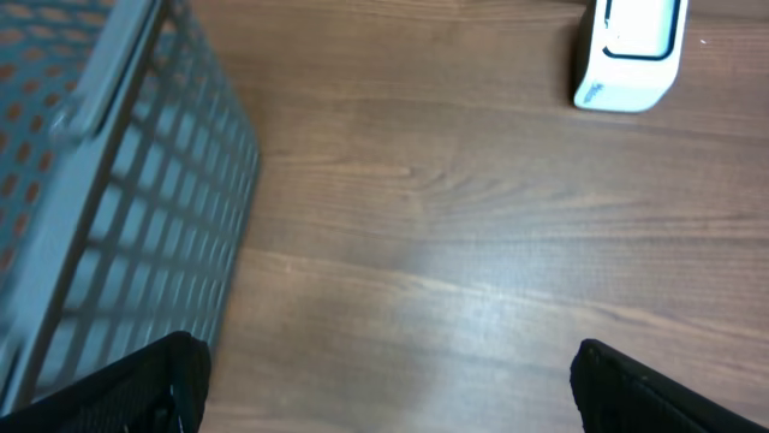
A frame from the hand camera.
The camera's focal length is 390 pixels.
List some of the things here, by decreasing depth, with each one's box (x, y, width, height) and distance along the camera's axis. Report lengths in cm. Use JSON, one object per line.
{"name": "white plastic box", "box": [573, 0, 115, 113], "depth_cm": 39.9}
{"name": "gray plastic basket", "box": [0, 0, 257, 414], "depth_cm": 22.1}

